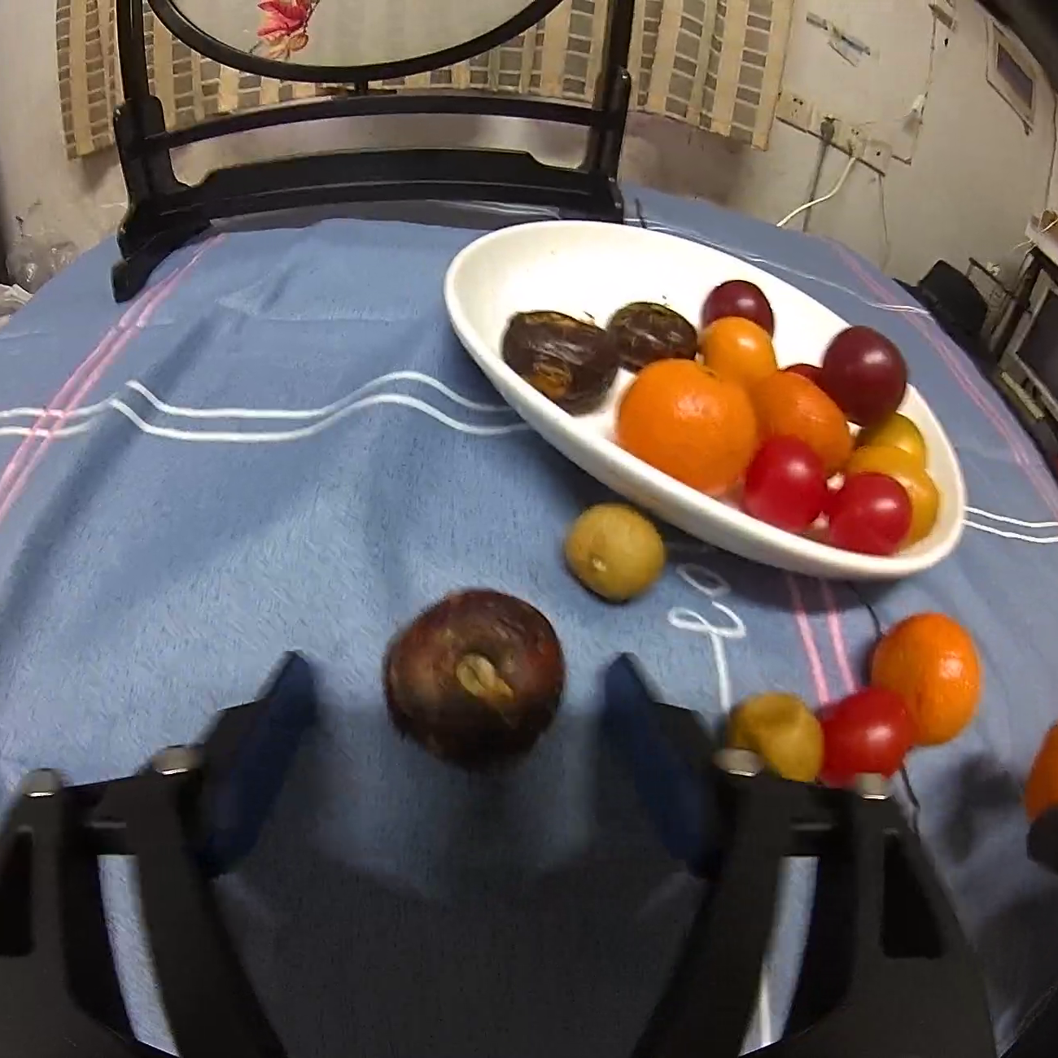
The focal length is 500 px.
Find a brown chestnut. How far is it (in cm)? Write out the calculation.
Position in the image: (475, 670)
Endpoints: (424, 747), (527, 603)
Apparent size = √((527 - 424)² + (747 - 603)²) = 177 px
Real size ≈ 3.9 cm
Distance from the camera = focal length · real size / apparent size = 500 · 3.9 / 177 = 11.0 cm
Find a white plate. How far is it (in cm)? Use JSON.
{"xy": [566, 266], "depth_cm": 23.9}
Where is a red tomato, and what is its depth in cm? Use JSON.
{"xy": [783, 479], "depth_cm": 12.6}
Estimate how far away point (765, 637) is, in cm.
12.8
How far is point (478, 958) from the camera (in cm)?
7.9
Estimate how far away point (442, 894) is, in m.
0.09
